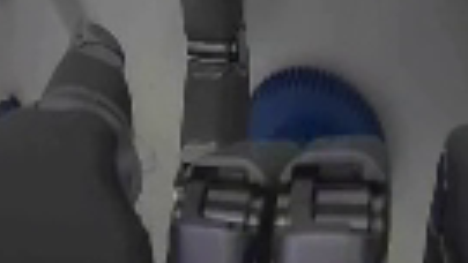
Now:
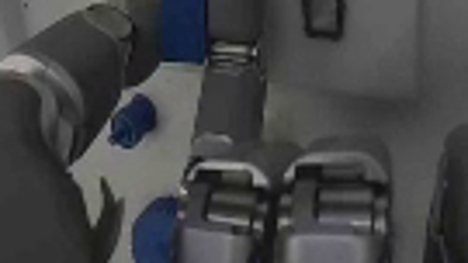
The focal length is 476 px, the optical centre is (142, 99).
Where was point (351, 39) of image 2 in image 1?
out of view
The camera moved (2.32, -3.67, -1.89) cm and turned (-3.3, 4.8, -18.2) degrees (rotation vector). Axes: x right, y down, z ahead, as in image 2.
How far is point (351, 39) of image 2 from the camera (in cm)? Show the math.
Same point in image 1: out of view, so can't triangulate
Depth by eye ≈ 11.4 cm
